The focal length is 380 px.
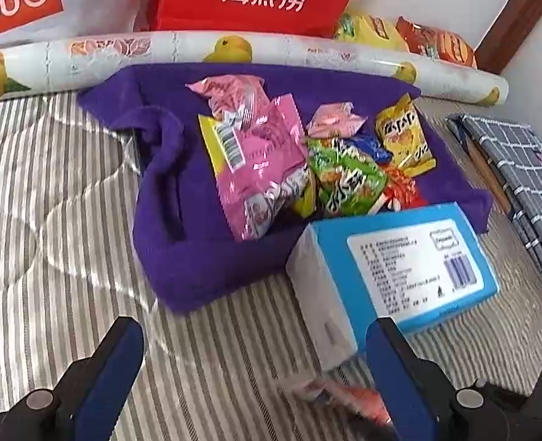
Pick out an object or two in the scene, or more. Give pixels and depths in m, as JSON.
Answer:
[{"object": "blue tissue pack", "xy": [410, 265], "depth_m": 0.248}, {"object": "purple towel", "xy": [176, 253], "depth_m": 0.227}, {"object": "rolled fruit-print sheet", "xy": [201, 53], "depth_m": 0.343}, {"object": "red packet", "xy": [349, 398], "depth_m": 0.230}]

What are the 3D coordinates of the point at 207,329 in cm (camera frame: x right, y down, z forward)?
(-4.3, 7.3, 24.4)

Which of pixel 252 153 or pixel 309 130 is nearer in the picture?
pixel 252 153

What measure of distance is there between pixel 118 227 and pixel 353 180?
0.181 meters

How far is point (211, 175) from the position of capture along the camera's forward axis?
31.2 centimetres

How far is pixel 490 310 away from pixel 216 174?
29.7 cm

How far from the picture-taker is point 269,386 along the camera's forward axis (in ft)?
0.765

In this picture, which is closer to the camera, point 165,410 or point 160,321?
point 165,410

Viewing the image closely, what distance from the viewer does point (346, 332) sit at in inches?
8.61

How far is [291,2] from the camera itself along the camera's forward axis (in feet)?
1.262

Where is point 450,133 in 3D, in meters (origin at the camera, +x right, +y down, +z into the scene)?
(0.263, -0.127, 0.500)

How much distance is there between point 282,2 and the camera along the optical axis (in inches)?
15.05

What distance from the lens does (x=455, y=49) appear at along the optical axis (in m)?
0.589

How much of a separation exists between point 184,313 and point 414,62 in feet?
1.449

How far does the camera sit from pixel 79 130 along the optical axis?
306 mm

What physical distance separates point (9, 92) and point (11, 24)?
0.066 m

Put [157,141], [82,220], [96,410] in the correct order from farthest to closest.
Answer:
1. [157,141]
2. [82,220]
3. [96,410]

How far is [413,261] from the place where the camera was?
251 mm
